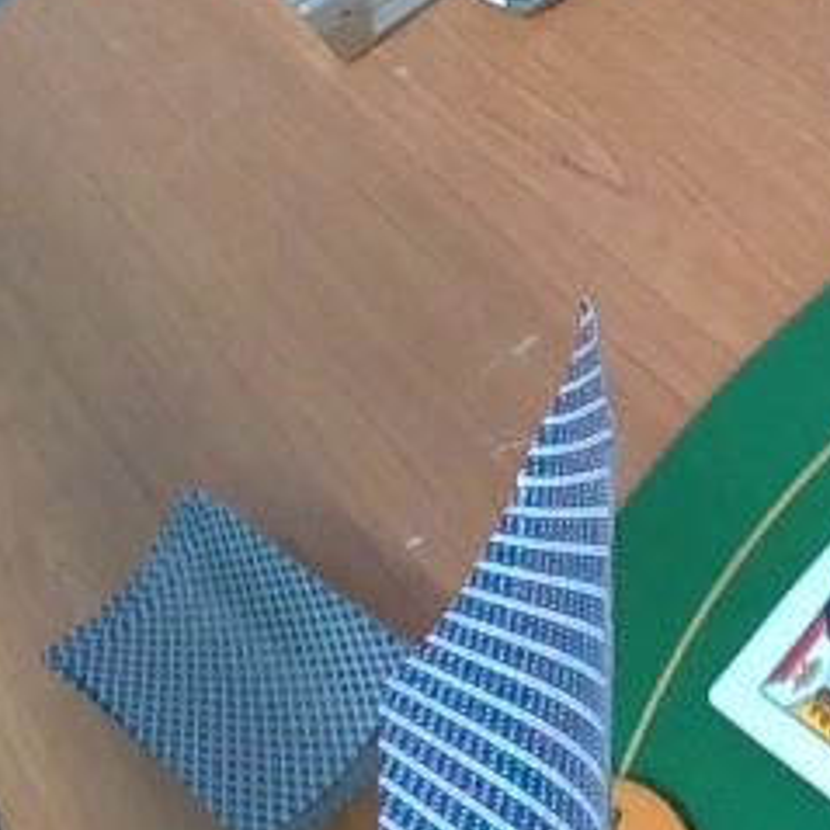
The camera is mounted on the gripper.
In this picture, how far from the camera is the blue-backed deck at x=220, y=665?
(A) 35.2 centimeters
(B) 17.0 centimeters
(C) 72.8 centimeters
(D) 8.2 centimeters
A
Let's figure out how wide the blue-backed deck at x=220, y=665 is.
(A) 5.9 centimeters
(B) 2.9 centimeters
A
